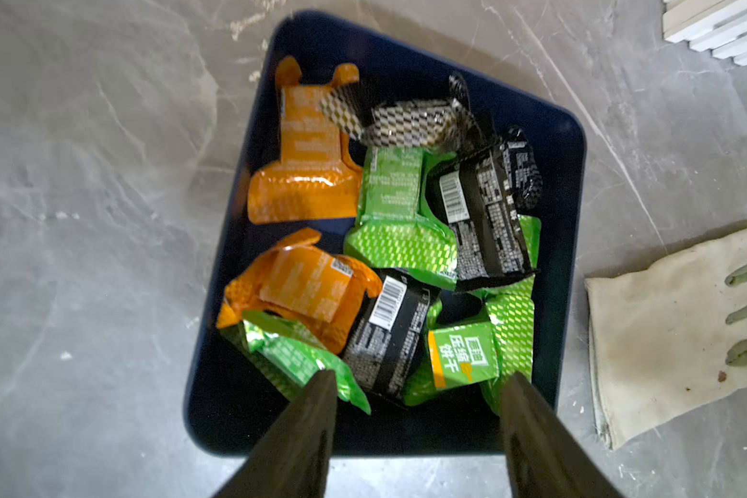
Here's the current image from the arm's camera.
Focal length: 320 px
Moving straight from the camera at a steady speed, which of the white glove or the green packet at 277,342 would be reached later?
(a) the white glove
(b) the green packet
a
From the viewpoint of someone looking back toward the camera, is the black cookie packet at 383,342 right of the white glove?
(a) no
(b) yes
b
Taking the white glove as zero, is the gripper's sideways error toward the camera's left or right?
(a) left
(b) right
a
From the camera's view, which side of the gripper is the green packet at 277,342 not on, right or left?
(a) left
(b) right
b
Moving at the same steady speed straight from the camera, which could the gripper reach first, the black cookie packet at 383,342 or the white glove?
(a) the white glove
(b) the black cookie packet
b
